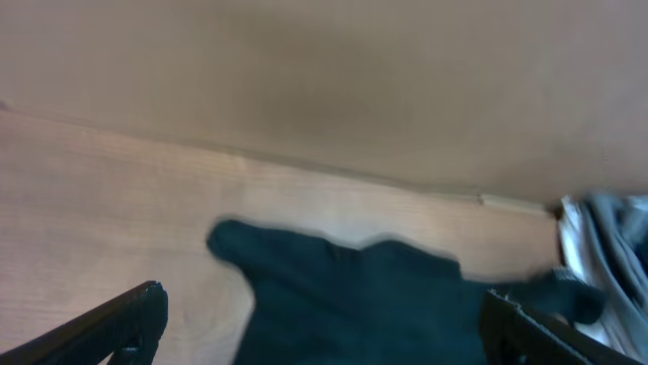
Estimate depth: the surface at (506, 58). 32.3 cm
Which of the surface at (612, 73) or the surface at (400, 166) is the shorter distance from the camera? the surface at (612, 73)
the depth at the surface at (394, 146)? 48.5 cm
